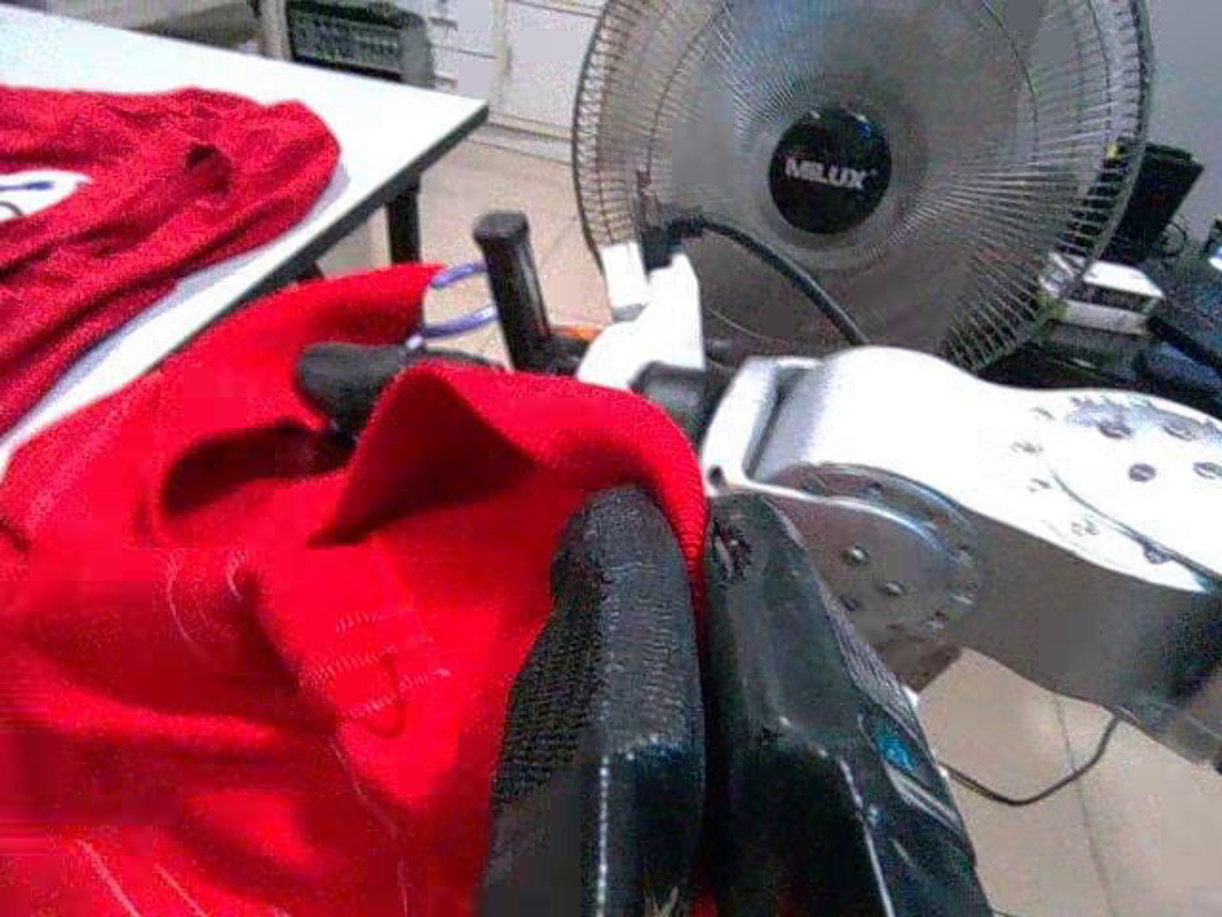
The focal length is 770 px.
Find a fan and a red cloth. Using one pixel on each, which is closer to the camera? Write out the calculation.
Fan: at (936, 153), depth: about 63.7 cm
Red cloth: at (270, 631), depth: about 11.8 cm
Depths: 11.8 < 63.7
Closer: red cloth
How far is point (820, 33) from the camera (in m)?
0.619
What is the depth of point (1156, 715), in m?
0.170
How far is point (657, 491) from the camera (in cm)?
8.6
